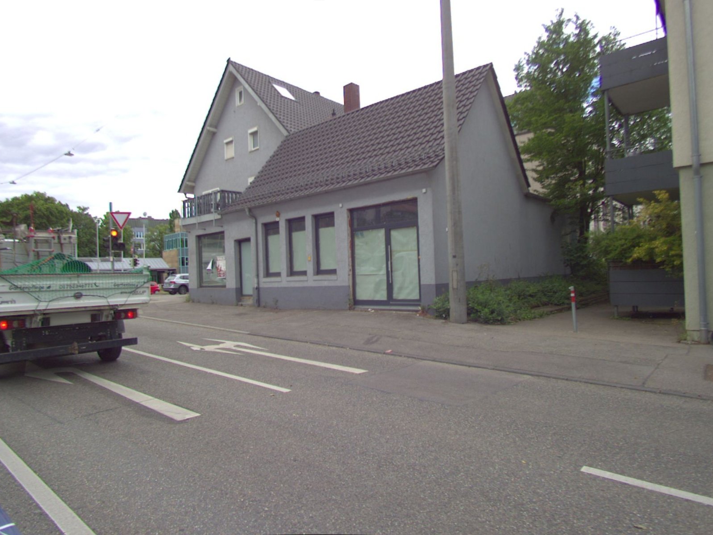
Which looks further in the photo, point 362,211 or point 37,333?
point 362,211

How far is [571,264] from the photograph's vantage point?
58.2 feet

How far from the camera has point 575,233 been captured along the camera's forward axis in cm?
1974

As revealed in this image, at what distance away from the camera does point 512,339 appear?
8954mm

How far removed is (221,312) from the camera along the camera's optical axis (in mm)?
15611

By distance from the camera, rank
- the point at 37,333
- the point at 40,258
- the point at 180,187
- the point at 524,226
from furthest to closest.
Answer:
the point at 180,187
the point at 524,226
the point at 40,258
the point at 37,333

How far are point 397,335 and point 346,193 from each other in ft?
15.8

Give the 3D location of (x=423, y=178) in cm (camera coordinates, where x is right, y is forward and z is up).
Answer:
(165, 1121, 215)

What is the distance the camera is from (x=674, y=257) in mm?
11515

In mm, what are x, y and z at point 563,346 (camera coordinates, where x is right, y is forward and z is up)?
(3664, 8254, -1360)

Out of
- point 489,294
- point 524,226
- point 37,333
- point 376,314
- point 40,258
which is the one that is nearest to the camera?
point 37,333

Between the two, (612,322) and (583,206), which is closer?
(612,322)

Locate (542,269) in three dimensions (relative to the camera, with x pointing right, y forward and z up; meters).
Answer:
(7.13, 17.82, -0.07)

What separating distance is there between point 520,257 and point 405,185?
6422 millimetres

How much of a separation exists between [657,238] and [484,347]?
22.9 ft

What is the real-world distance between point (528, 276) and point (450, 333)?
813cm

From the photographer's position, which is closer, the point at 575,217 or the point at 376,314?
the point at 376,314

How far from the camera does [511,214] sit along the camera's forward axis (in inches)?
608

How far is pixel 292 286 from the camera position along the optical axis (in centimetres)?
1452

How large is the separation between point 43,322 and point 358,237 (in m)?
8.63

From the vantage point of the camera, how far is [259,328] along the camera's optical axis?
11628 millimetres

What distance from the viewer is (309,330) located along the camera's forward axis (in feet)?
35.6

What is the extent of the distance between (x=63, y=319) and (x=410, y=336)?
6.33m
